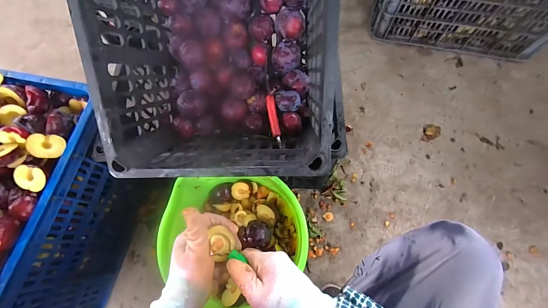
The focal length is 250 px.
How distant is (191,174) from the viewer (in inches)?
15.12

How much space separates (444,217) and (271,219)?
0.503 m

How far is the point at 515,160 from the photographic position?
0.726 metres

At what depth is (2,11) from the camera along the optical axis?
1.007m

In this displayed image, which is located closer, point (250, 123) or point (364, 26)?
point (250, 123)

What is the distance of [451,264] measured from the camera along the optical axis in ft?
1.039

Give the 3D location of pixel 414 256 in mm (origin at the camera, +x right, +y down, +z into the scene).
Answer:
(190, 139, 341)

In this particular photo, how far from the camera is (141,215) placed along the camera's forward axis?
2.386ft

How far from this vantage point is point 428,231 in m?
0.359

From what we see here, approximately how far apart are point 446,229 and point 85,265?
2.397 feet

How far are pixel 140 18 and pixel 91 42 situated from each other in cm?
13.9

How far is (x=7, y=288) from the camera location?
1.324 feet

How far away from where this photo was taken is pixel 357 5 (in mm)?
939

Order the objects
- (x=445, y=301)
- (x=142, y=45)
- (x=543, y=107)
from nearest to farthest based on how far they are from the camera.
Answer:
1. (x=445, y=301)
2. (x=142, y=45)
3. (x=543, y=107)

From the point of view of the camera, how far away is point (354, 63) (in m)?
0.862

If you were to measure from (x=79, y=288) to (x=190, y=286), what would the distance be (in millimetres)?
472

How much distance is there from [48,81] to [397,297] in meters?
0.754

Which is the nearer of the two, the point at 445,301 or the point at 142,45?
the point at 445,301

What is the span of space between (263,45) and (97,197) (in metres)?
0.500

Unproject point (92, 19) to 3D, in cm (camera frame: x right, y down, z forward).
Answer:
(-24.3, -18.1, 33.7)

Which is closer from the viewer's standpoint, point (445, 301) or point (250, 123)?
point (445, 301)

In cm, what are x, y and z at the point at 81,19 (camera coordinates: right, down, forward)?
(-24.8, -17.4, 32.5)

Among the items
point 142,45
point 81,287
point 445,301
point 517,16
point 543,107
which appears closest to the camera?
point 445,301
